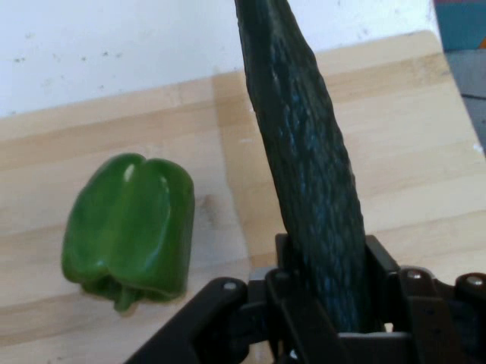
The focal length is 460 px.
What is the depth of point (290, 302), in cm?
11.8
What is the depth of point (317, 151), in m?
0.156
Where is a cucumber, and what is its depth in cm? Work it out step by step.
Location: (307, 157)
Endpoints: (272, 174), (347, 153)
Apparent span = sqrt((347 - 272)^2 + (174 - 153)^2) = 78 px
True span: about 2.8 cm
Depth = focal length * true span / apparent span = 460 * 2.8 / 78 = 16.5 cm
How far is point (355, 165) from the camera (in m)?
0.316
